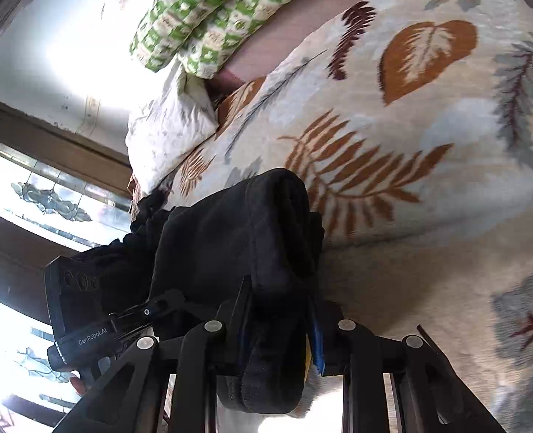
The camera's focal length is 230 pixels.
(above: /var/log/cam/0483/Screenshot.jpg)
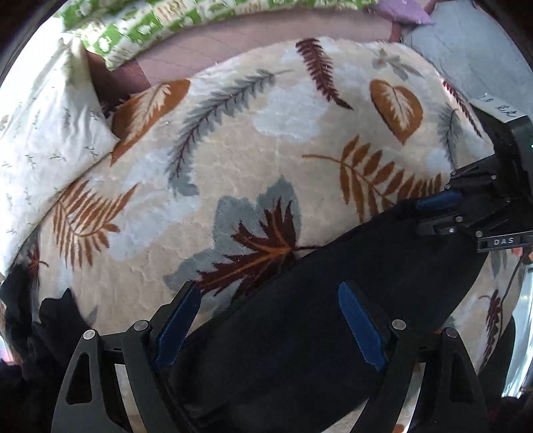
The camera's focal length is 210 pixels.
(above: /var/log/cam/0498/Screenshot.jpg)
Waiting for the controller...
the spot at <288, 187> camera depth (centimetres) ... 24.1
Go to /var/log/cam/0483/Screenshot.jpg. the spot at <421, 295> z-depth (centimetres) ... 10.3
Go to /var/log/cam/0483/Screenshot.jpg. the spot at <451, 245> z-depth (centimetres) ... 9.9
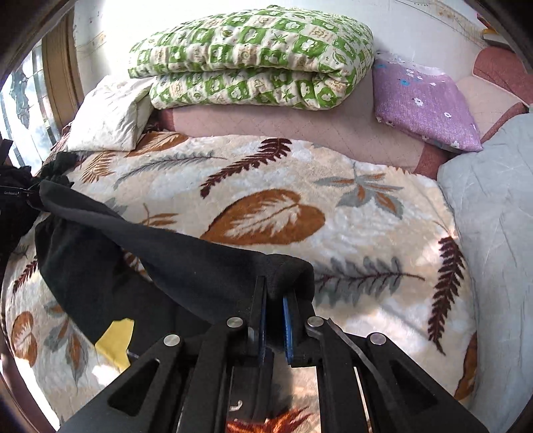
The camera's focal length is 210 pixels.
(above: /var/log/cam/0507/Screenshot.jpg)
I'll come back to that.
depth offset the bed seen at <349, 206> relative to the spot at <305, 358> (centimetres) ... 23.5
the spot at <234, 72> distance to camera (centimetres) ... 29.8
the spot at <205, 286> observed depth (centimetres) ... 13.2
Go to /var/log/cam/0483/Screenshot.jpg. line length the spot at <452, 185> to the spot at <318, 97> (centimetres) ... 19.6
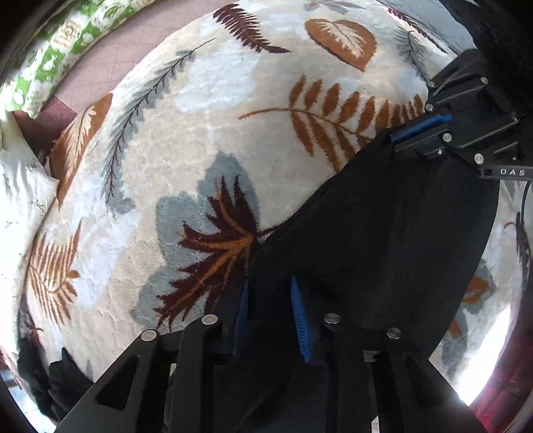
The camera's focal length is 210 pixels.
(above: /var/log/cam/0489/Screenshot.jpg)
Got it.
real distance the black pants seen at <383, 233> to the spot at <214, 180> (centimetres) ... 13.9
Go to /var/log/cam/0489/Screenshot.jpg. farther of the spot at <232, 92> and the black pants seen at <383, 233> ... spot at <232, 92>
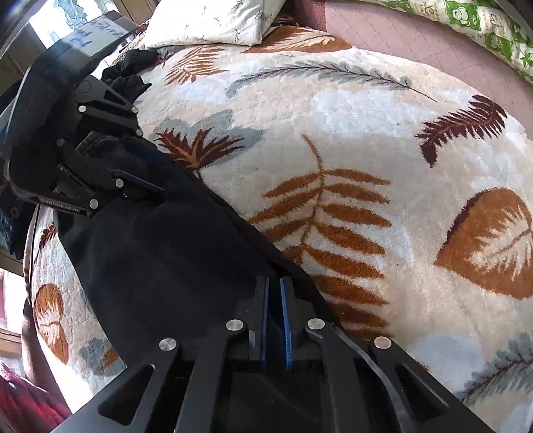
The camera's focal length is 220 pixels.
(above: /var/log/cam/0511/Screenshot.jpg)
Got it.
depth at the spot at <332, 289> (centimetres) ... 12.3
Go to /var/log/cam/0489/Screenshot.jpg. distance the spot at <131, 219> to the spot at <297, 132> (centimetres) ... 17.5
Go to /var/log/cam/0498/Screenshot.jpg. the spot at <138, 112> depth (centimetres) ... 27.6
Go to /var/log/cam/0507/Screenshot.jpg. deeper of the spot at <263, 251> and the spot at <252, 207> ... spot at <252, 207>
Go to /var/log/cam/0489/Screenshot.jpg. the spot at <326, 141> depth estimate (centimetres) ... 16.7
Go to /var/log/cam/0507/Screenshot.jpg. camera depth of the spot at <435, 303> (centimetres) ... 18.8
